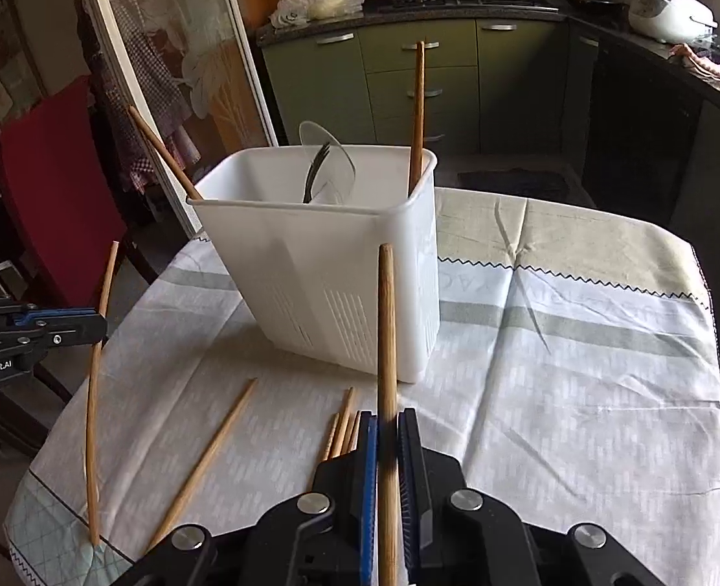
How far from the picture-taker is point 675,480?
188mm

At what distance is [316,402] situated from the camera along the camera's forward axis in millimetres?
293

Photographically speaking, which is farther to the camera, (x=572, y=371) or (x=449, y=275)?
(x=449, y=275)

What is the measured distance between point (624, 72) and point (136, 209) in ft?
7.923

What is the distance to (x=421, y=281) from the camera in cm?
22.3

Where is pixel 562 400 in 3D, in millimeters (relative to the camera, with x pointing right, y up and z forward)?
(145, -75, 252)

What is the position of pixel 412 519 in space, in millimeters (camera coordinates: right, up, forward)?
(11, -48, 74)

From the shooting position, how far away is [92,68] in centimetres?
82.8

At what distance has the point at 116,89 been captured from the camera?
879 millimetres

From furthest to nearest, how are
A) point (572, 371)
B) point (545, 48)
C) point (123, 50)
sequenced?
1. point (545, 48)
2. point (123, 50)
3. point (572, 371)

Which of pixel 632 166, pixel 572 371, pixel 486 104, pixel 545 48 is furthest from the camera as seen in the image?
pixel 486 104

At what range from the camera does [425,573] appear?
0.205 feet

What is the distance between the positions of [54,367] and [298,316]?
1.834 m

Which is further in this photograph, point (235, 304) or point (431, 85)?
point (431, 85)

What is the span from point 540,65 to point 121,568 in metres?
1.904

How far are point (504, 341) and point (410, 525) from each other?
24.7 cm

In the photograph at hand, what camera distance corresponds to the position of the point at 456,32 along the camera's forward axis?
4.345 feet

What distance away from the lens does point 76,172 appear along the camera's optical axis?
2.928ft

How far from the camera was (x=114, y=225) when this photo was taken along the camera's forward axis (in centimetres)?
114.1

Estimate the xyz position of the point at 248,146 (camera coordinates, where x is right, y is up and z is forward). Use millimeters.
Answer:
(-425, 559, 1408)

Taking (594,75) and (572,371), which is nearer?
(572,371)

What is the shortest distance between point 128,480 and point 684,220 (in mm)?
1224

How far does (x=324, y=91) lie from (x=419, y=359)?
1601 mm
